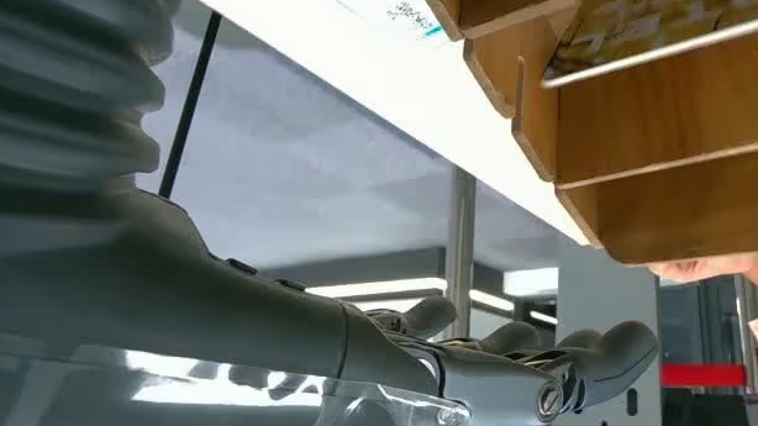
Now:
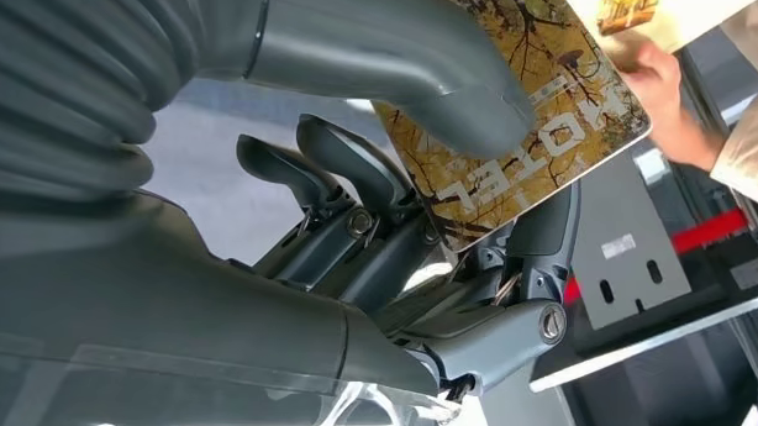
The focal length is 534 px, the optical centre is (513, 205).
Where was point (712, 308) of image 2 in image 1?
out of view
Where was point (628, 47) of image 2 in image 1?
hidden
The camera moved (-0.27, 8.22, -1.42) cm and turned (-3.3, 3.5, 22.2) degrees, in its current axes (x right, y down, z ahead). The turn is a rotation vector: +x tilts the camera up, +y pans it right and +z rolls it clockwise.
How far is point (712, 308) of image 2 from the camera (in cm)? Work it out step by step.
Same point in image 1: out of view, so can't triangulate
Depth: about 95.6 cm
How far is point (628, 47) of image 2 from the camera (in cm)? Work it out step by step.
Same point in image 1: hidden, so can't triangulate
Depth: about 54.4 cm
